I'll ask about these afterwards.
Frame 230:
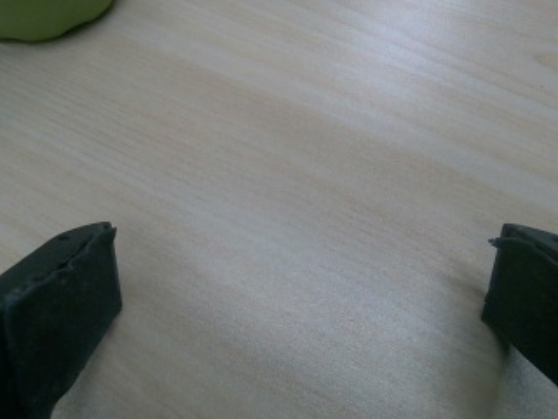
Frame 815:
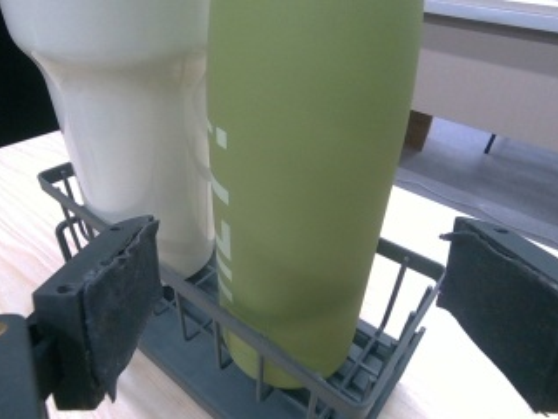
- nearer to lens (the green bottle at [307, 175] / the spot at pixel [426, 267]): the green bottle at [307, 175]
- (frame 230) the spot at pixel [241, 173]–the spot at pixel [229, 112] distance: 2.4 cm
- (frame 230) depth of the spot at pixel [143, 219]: 10.8 cm
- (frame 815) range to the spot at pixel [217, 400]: 21.4 cm
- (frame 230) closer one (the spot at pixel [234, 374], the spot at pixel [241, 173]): the spot at pixel [234, 374]
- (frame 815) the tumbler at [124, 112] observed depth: 16.8 cm
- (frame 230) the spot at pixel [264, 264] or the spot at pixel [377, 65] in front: the spot at pixel [264, 264]
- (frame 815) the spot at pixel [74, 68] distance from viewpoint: 15.1 cm
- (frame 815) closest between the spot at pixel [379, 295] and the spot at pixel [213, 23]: the spot at pixel [213, 23]
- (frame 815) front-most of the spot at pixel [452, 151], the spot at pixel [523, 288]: the spot at pixel [523, 288]
